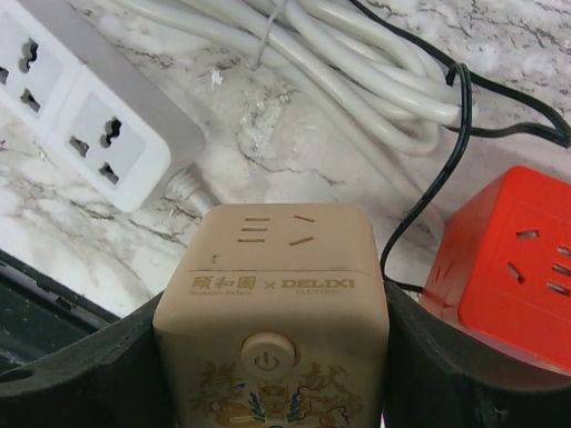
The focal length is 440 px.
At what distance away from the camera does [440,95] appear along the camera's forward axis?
16.0 centimetres

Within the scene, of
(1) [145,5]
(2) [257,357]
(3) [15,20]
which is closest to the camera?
(2) [257,357]

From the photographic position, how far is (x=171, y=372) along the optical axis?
10.4 centimetres

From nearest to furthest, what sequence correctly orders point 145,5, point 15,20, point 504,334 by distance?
point 504,334 → point 145,5 → point 15,20

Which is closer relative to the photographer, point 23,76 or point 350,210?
point 350,210

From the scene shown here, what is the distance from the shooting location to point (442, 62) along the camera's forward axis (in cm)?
18.0

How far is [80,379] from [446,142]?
6.69 inches

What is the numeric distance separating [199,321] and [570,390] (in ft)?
0.250

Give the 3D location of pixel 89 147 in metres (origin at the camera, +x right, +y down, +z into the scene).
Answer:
(-0.093, -0.032, 0.212)

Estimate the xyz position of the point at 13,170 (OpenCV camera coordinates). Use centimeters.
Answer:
(-16.7, -2.6, 27.5)

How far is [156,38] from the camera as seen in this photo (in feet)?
0.707

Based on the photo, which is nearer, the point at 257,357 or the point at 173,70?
the point at 257,357

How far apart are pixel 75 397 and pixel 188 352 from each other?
0.122 feet

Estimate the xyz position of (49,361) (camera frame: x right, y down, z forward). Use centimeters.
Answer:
(-4.5, 2.8, 8.3)

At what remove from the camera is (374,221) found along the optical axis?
21.5 centimetres

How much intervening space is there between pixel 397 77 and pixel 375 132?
2.3 centimetres

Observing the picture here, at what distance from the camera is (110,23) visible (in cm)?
22.0

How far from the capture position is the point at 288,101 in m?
0.207

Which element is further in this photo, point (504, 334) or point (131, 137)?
point (131, 137)

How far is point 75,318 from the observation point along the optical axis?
31.4 cm

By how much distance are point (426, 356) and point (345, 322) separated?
22 millimetres

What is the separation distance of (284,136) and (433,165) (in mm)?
71

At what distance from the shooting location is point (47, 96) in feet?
0.687
